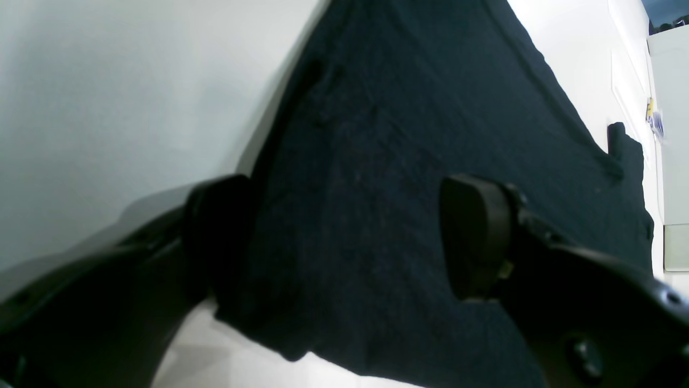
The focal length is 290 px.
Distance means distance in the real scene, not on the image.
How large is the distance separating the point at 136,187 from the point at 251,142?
0.044m

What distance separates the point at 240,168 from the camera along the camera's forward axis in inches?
4.65

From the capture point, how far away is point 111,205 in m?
0.096

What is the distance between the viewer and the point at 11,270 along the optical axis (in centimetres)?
8.1

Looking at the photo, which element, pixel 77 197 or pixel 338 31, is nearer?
pixel 77 197

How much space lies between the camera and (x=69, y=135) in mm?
91

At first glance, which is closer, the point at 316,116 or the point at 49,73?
the point at 49,73

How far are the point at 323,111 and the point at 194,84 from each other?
0.056 metres

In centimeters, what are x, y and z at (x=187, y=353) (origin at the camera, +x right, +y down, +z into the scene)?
(-5.8, 5.6, 10.3)

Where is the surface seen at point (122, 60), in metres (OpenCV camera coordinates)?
(-0.080, -0.048, 0.101)

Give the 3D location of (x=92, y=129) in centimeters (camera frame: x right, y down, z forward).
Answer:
(-8.5, -2.2, 9.5)

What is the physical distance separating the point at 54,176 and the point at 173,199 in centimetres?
3.3

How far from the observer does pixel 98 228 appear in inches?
3.67

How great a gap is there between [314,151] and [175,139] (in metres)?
0.056

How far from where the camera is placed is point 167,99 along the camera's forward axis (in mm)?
107

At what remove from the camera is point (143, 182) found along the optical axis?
0.101 m

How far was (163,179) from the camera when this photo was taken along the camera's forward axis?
0.104 m

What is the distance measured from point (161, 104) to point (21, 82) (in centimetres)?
3.7

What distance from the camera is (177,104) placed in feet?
0.356

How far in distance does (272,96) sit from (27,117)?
79mm
